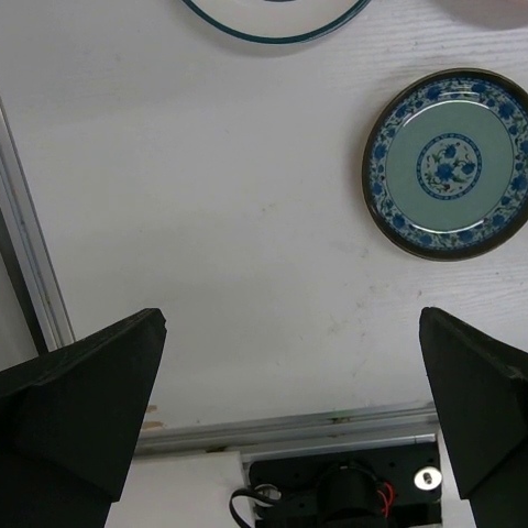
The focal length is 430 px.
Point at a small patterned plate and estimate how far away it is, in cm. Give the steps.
Location: (458, 154)
Edge pixels: (456, 70), (456, 259)
Size in the image = 259 − 70 = 189 px
Actual size ≈ 14.8 cm
Distance from the camera = focal length × actual size / size in the image = 430 × 14.8 / 189 = 33.7 cm
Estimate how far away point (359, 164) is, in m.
0.361
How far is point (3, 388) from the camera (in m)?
0.080
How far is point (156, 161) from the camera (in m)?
0.360
